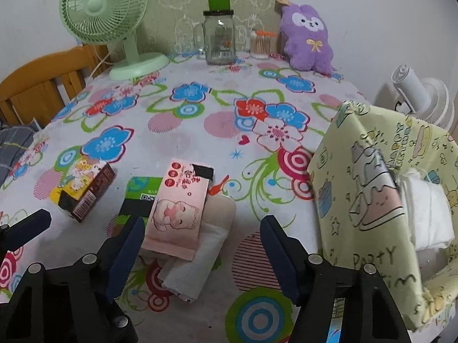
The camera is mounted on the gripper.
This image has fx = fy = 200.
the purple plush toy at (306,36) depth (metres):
0.367
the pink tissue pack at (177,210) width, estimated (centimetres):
3.9
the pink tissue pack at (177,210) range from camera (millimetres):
153
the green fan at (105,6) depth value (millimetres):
275
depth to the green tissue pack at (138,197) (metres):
0.173
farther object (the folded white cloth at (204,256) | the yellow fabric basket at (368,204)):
folded white cloth
